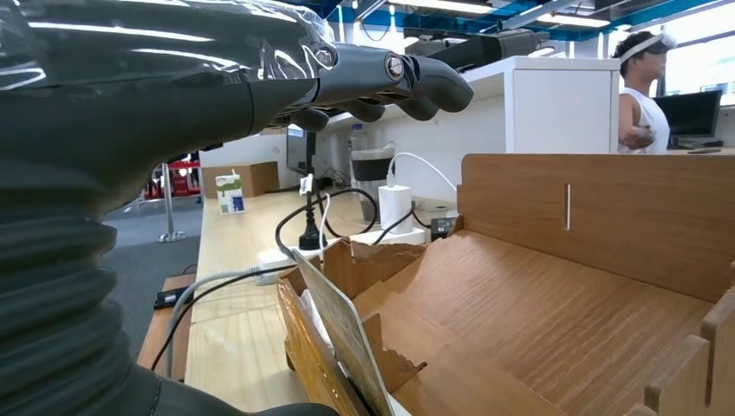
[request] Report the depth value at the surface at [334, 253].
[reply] approx. 24 centimetres
